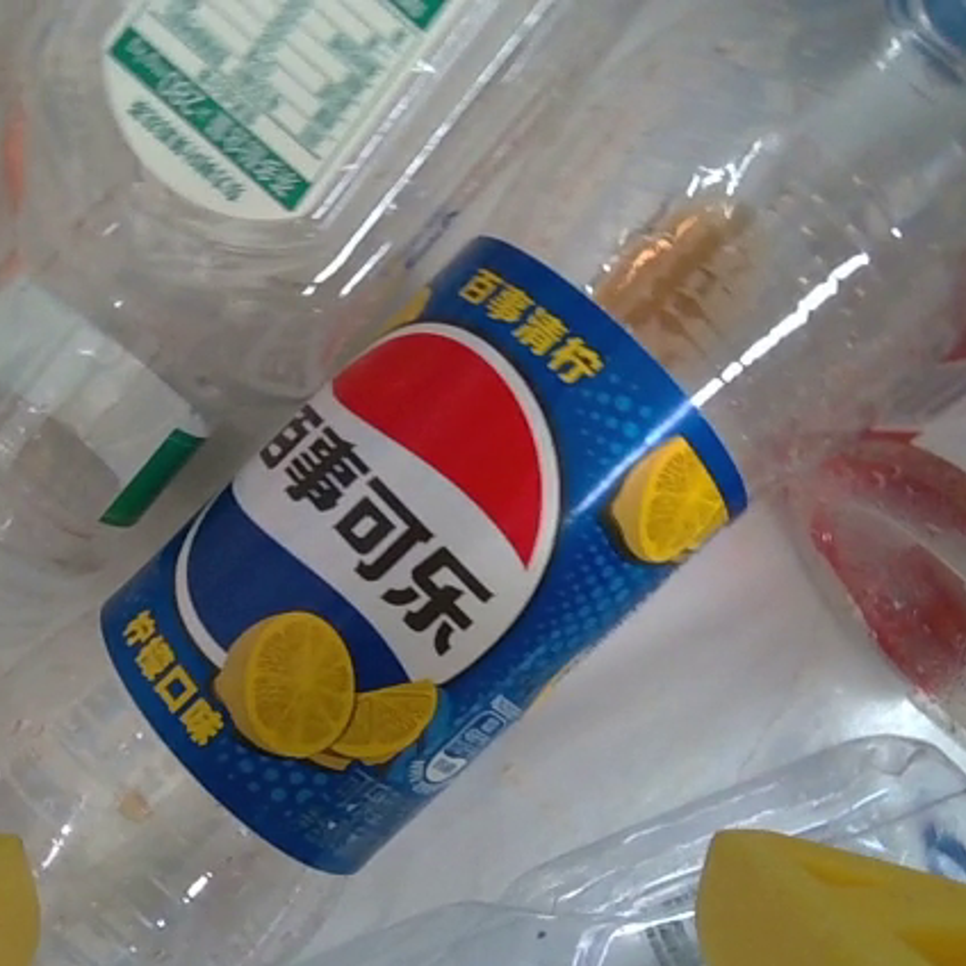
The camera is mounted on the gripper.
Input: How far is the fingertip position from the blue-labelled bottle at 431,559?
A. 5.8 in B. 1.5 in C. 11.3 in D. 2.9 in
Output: B
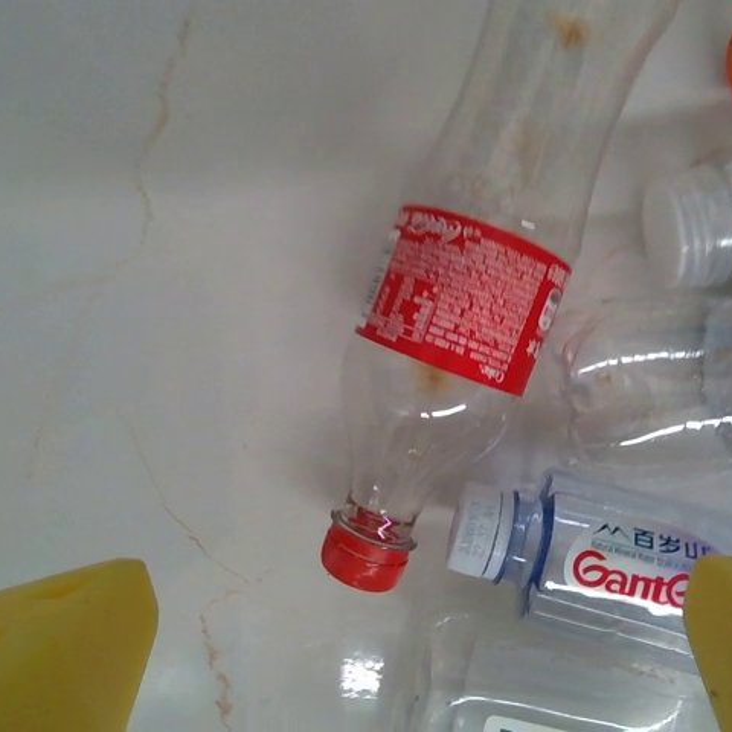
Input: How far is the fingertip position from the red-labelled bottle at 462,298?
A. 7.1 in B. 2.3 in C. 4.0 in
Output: C
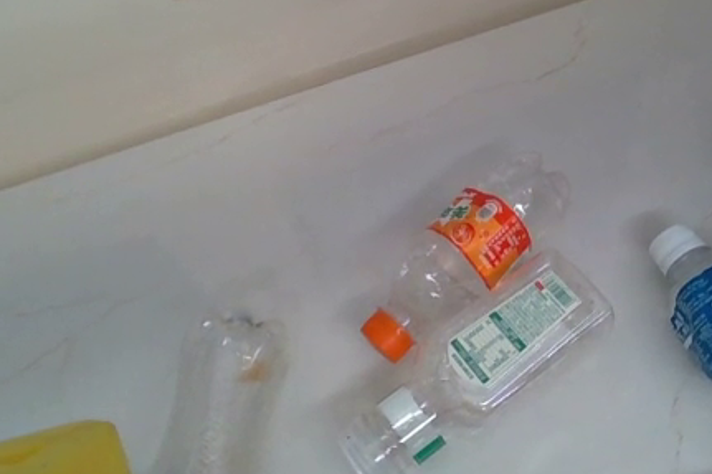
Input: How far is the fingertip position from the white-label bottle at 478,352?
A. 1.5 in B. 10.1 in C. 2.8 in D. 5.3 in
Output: B
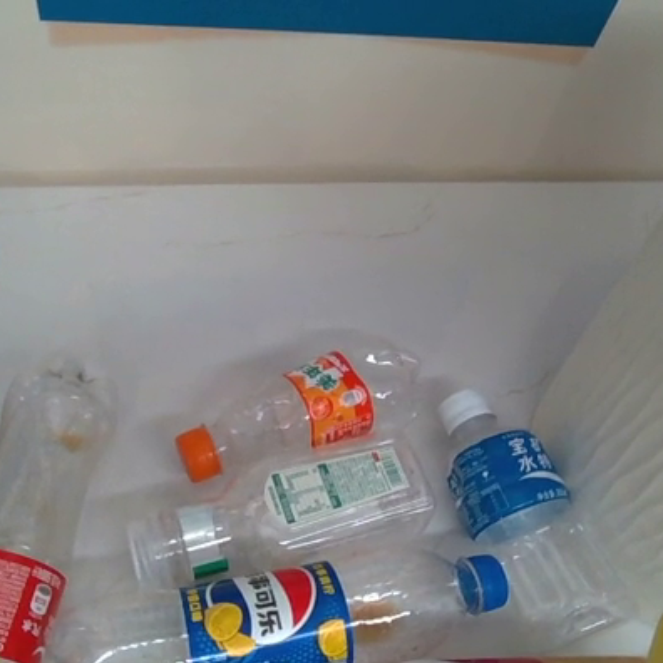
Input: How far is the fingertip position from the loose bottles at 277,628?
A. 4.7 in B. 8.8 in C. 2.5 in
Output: B
